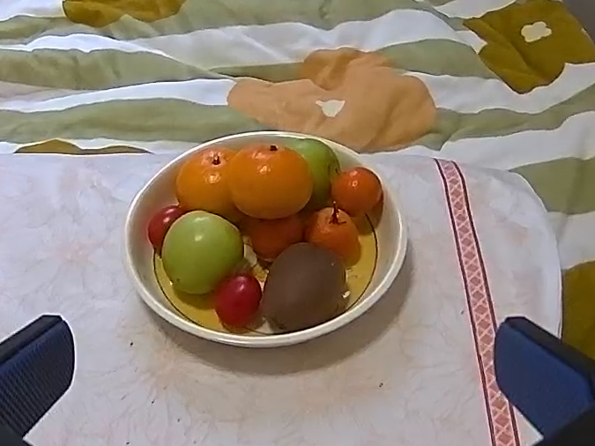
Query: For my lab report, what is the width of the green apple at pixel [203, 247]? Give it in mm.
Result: 54 millimetres.
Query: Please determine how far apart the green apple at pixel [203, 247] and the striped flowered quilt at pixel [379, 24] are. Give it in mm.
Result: 656 millimetres.
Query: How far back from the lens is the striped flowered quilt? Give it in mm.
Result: 984 millimetres.
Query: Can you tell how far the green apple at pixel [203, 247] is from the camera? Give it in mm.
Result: 421 millimetres.
